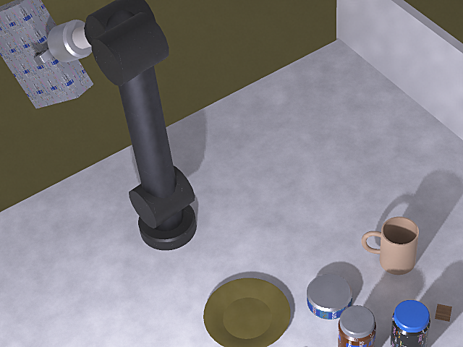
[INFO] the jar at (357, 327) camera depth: 5 ft.
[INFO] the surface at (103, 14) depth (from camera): 6 ft.
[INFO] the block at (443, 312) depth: 6 ft.
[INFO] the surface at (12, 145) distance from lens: 10 ft.
